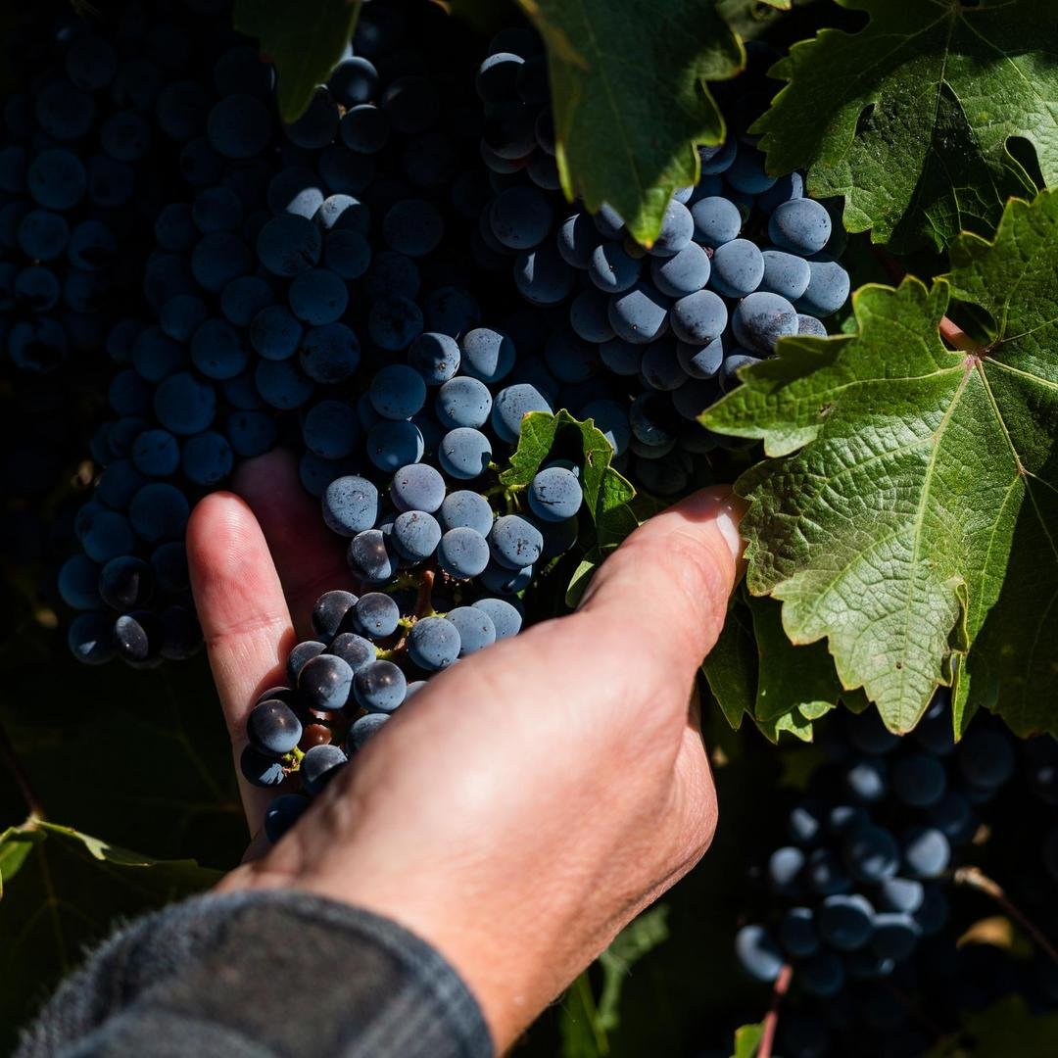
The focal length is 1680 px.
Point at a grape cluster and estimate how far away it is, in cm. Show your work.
Position in the image: (657, 291)
Edge pixels: (476, 84), (745, 364)
Size in the image = √((745 − 476)² + (364 − 84)²) = 388 px
True size ≈ 8.3 cm
Distance = focal length × true size ÷ size in the image = 1680 × 8.3 ÷ 388 = 35.9 cm
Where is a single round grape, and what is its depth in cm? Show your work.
Position in the image: (800, 226)
Edge pixels: (768, 222), (830, 229)
Size in the image = √((830 − 768)² + (229 − 222)²) = 62 px
True size ≈ 1.3 cm
Distance = focal length × true size ÷ size in the image = 1680 × 1.3 ÷ 62 = 35.2 cm
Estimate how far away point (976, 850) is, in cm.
49.5
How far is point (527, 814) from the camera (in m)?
0.32
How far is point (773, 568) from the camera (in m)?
0.36
